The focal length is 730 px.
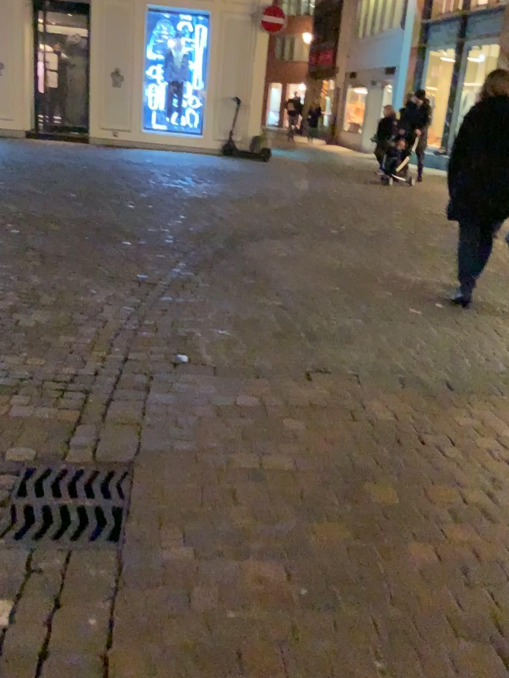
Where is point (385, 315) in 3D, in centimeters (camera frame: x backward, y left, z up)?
(-482, -86, 15)

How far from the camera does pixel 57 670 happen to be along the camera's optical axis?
171 cm

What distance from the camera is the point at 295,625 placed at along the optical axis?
1.90 m

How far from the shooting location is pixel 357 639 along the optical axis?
186cm

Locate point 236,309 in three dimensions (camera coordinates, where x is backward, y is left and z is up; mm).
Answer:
(-4652, 112, 191)

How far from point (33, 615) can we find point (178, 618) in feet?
1.23

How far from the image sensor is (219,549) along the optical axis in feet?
7.27

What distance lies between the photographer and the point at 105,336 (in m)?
3.98

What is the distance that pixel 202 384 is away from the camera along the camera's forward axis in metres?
3.44

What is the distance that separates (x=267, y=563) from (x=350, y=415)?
1186 mm

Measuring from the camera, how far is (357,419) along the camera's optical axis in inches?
126

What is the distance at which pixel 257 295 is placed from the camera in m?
4.98

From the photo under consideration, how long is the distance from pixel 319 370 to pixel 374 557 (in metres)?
1.61

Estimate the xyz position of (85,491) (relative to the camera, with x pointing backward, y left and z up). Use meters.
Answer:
(-2.51, 0.58, -0.53)

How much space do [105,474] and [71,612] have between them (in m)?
0.76

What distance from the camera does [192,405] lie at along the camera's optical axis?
3.22 m

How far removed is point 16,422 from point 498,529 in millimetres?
1867
